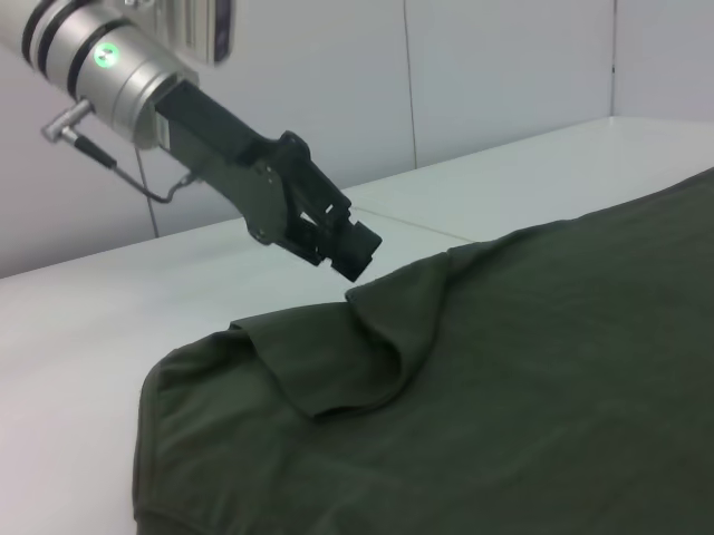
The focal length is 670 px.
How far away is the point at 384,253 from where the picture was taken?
65.5cm

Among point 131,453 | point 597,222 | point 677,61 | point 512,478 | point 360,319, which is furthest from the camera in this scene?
point 677,61

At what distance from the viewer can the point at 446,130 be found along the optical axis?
3.305 feet

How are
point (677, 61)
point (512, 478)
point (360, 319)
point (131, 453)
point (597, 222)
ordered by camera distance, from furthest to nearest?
point (677, 61)
point (597, 222)
point (360, 319)
point (131, 453)
point (512, 478)

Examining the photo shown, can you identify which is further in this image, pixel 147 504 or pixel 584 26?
pixel 584 26

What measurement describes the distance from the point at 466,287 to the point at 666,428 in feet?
0.716

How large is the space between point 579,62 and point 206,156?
0.835 meters

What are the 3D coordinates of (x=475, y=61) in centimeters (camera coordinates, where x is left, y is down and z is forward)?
(-16.3, -30.4, 99.4)

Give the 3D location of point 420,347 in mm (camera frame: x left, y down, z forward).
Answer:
(-38, 53, 455)

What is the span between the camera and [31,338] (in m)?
0.550

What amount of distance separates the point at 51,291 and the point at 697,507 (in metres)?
0.570

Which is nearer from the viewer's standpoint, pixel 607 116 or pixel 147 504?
pixel 147 504

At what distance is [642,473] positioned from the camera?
32.0 cm

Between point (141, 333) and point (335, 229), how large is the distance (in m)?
0.193

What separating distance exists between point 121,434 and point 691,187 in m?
0.633

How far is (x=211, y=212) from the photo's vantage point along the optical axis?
85.1 cm

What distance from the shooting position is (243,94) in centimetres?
82.9

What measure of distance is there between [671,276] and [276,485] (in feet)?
1.170

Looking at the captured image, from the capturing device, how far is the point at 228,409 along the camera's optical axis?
40.6cm

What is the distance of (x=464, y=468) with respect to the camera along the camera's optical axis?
33.5cm

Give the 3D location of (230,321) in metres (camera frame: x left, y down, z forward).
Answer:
(0.107, 0.042, 0.542)

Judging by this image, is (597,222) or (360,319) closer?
(360,319)

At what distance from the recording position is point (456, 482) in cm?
32.6
